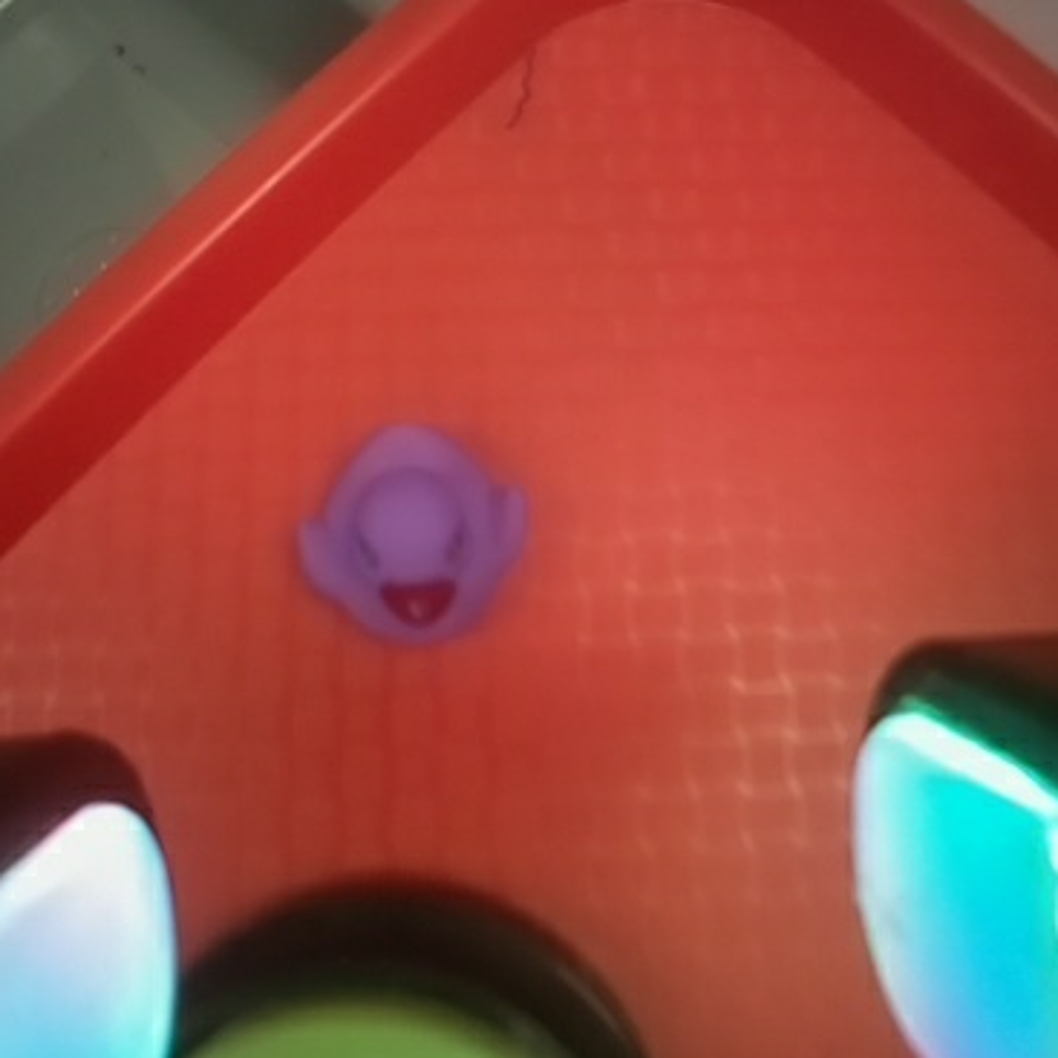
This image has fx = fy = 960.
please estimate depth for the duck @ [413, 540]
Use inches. 5.5
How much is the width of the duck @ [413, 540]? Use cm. 3.1
